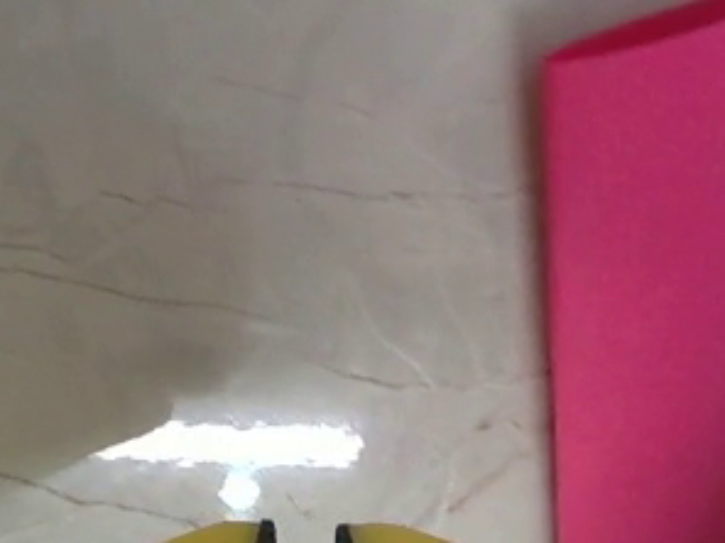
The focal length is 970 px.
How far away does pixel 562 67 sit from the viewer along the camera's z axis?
0.108m

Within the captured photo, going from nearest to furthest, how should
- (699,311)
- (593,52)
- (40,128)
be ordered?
1. (40,128)
2. (593,52)
3. (699,311)

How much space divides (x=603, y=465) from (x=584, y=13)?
2.51 inches

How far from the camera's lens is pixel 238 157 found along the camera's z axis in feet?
0.318

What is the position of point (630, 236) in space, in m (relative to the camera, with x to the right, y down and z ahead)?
(0.034, -0.005, 0.124)

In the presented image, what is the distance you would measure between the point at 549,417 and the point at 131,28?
0.250 ft

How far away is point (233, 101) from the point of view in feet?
0.310

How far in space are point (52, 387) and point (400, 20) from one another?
0.052 m

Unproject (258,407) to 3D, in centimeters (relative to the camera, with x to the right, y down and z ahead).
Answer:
(-1.2, 1.5, 11.0)

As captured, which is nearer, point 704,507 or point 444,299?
point 444,299

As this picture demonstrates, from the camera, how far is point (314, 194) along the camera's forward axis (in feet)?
0.337

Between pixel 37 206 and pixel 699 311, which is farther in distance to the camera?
pixel 699 311

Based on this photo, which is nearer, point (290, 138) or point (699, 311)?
point (290, 138)

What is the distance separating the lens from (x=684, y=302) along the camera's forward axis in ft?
0.437

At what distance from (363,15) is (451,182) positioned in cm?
2.3

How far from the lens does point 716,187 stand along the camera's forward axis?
0.128 metres

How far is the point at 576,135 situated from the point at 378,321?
31mm

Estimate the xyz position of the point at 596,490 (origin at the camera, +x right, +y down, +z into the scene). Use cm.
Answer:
(3.3, 3.1, 13.9)

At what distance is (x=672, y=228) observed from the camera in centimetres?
12.7

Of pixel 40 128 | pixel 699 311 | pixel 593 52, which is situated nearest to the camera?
pixel 40 128

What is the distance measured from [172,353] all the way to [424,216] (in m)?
0.032

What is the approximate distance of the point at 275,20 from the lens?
93mm

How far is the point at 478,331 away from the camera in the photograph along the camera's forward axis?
0.120 m
